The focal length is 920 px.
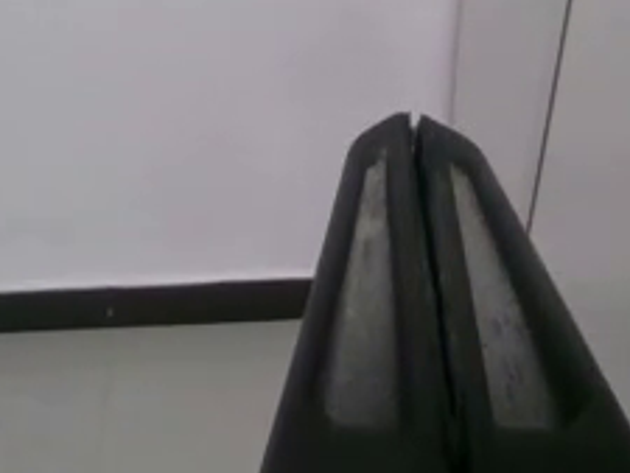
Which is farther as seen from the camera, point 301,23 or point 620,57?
point 301,23

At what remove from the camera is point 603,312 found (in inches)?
26.42

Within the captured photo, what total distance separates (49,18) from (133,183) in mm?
191

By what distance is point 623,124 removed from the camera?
53.6 cm

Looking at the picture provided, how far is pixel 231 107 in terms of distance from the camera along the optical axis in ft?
2.714

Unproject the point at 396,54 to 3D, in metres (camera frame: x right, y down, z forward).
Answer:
(0.070, -0.161, 0.794)

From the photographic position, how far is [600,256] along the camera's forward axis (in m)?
0.625

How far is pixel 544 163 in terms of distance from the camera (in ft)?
1.814

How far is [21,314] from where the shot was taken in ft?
3.261

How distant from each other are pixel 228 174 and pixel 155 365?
24.2 cm

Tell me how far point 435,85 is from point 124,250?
0.365m

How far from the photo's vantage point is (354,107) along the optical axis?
0.833 m

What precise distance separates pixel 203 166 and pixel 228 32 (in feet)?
0.502

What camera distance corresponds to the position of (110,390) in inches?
38.38

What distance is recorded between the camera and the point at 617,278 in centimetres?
64.5

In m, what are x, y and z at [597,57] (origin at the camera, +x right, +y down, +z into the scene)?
(0.156, -0.100, 0.497)

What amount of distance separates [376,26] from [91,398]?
0.494m

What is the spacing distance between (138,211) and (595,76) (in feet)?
1.737

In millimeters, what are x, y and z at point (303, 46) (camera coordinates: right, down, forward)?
(-11, -166, 785)
